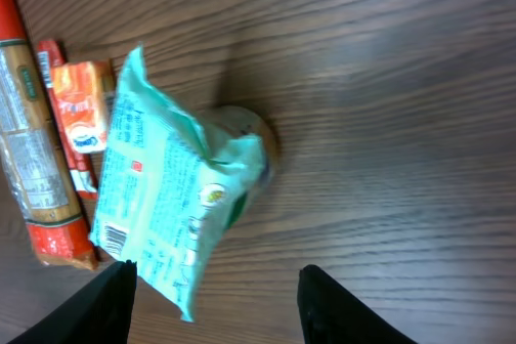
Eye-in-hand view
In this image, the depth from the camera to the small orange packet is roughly 265 mm.
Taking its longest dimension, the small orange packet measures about 74 mm.
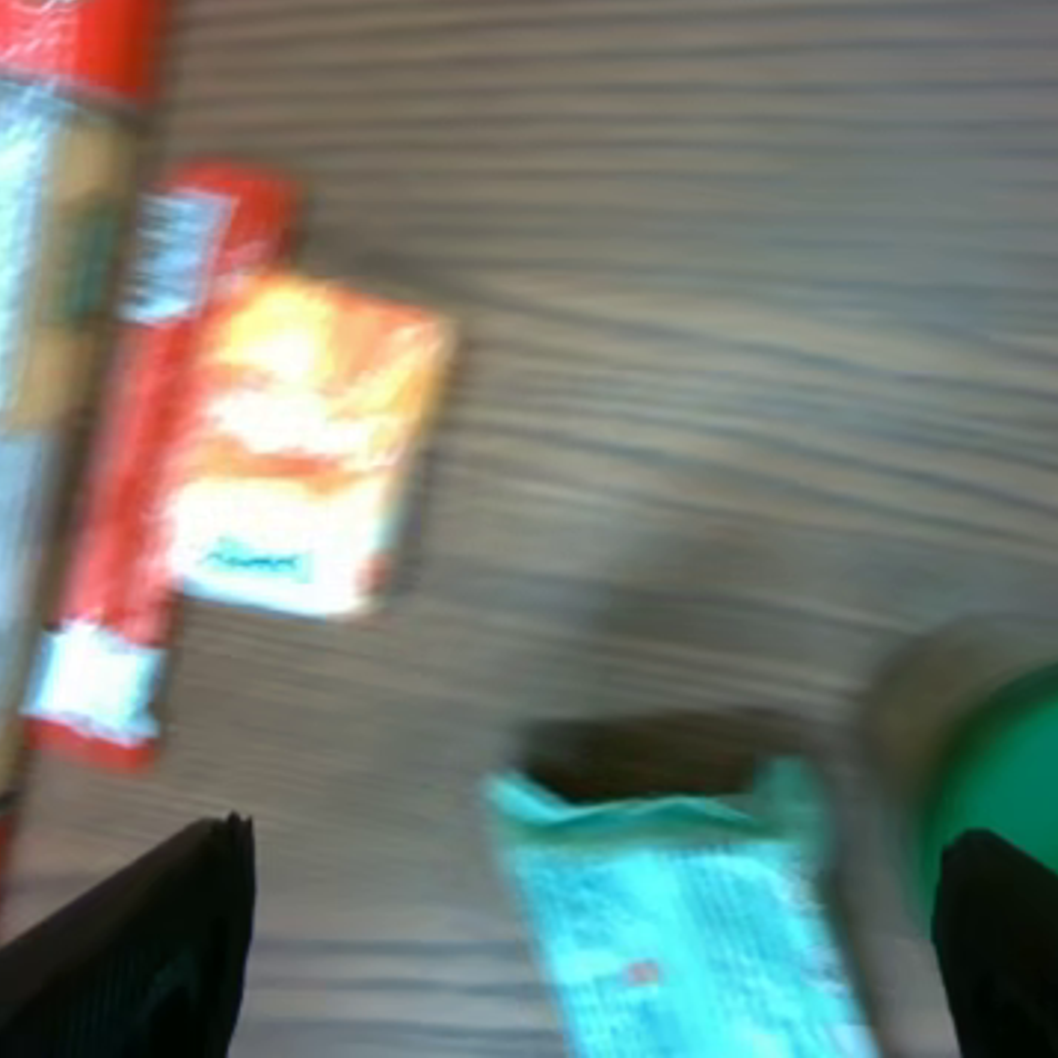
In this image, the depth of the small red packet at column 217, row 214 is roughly 238 mm.
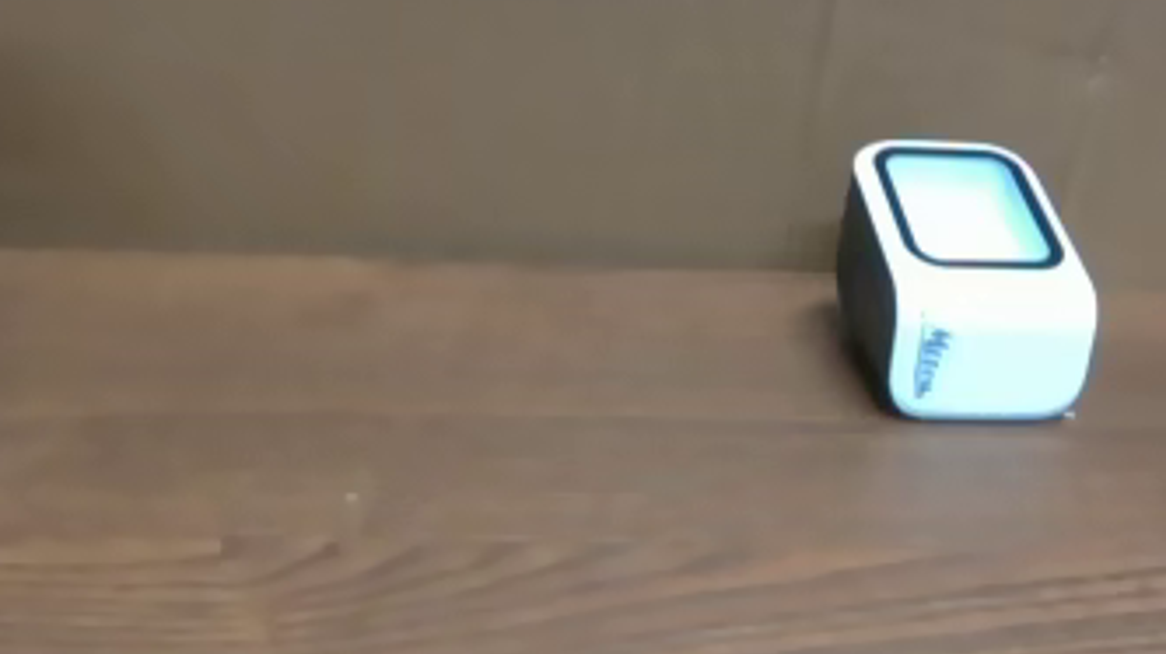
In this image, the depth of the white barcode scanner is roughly 475 mm.
